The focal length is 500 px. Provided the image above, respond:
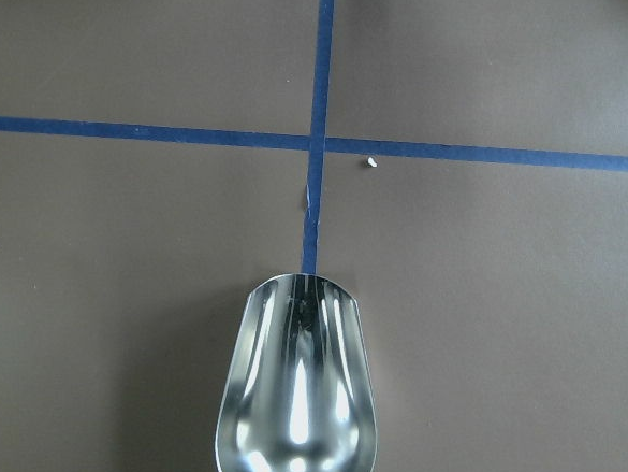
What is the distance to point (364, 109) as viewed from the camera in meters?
0.338

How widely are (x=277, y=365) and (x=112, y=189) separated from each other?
6.38 inches

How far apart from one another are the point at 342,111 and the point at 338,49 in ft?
0.138

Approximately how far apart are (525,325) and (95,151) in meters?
0.316

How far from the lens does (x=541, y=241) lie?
1.115 ft

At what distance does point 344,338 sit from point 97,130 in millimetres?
217

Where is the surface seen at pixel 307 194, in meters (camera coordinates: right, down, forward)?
(-0.004, -0.029, 0.338)

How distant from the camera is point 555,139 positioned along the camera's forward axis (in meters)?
0.339

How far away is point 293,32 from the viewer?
1.104ft

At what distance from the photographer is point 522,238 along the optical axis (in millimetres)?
340

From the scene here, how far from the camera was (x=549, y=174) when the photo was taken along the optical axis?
13.35 inches

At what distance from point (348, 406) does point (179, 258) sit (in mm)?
148

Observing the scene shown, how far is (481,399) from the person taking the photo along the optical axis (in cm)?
34.1

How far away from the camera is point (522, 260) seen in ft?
1.115

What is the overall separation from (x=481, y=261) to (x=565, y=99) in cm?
12.5

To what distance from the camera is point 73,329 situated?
13.29 inches

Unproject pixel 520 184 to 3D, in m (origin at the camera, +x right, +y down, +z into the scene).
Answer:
(0.141, -0.035, 0.339)

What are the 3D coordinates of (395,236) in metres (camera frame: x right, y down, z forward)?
(0.056, 0.000, 0.339)
